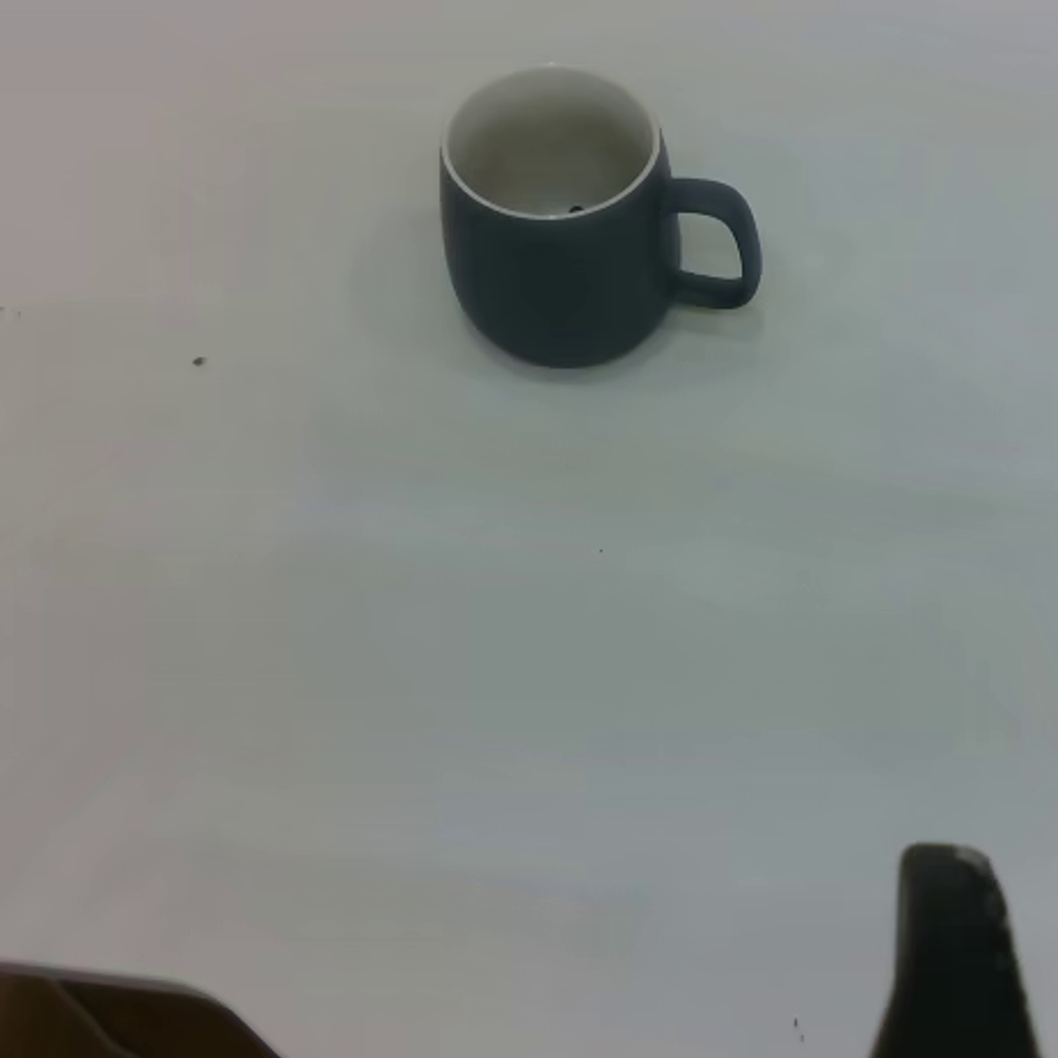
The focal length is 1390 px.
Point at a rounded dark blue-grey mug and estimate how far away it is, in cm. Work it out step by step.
Position in the image: (557, 275)
Endpoints: (528, 70), (640, 343)
Span in pixels = sqrt((640 - 528)^2 + (343 - 70)^2) = 295 px
True span: about 11.4 cm
Distance from the camera = focal length * true span / span in pixels = 1390 * 11.4 / 295 = 53.7 cm
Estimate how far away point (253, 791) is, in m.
0.479
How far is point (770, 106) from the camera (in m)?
0.631
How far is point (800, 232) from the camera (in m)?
0.597
